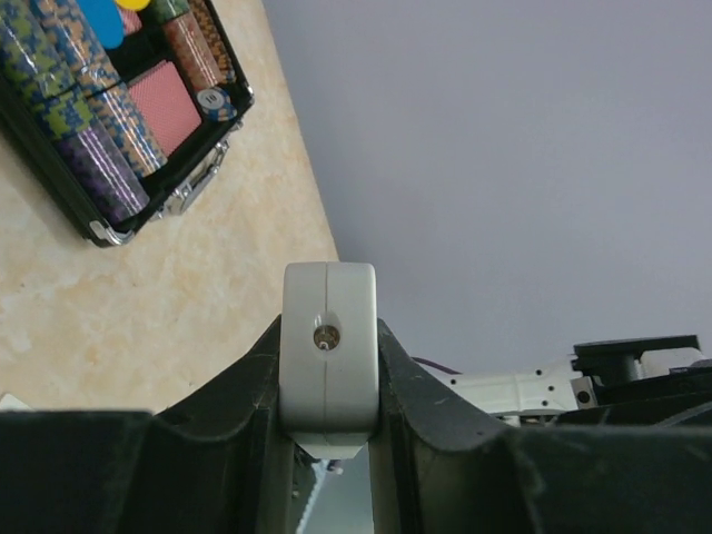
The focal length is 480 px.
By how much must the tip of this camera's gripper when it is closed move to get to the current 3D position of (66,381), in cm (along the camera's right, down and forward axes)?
(-19.4, 6.0, 17.3)

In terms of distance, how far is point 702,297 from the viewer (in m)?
0.787

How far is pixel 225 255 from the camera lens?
52.4 centimetres

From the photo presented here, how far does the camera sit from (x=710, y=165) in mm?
712

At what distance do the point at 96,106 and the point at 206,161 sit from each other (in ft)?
0.567

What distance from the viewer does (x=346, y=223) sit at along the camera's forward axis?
35.08 inches

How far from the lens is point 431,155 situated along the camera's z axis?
806mm

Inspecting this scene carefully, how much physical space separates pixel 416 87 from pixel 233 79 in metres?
0.346

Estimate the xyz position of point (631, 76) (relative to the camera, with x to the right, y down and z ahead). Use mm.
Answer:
(387, -269, 693)

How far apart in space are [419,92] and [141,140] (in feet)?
1.705

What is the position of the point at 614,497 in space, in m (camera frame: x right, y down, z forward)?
(0.016, 0.015, 0.031)

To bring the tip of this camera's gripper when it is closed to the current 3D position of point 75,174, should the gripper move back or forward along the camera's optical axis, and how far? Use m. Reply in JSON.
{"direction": "forward", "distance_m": 0.171}

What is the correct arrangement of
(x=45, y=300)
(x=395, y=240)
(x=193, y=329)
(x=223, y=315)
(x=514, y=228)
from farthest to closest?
1. (x=395, y=240)
2. (x=514, y=228)
3. (x=223, y=315)
4. (x=193, y=329)
5. (x=45, y=300)

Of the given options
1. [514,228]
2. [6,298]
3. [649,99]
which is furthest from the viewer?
[514,228]

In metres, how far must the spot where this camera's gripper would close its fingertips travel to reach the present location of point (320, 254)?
0.636

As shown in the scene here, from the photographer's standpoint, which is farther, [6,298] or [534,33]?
[534,33]

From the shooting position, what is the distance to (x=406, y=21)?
736 mm

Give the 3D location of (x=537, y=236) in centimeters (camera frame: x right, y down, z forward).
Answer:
(30.1, -5.1, 81.5)

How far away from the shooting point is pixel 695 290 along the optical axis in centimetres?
78.6

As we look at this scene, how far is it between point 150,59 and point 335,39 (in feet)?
1.360

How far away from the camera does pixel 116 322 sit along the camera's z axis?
0.371m

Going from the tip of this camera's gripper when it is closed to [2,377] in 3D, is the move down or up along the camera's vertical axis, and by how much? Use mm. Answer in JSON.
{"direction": "down", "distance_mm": 49}

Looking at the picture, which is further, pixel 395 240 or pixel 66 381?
pixel 395 240

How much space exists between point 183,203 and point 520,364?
2.346 feet

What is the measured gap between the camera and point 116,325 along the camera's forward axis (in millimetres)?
371

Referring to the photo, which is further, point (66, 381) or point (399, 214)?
point (399, 214)

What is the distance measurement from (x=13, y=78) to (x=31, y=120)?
0.026 m
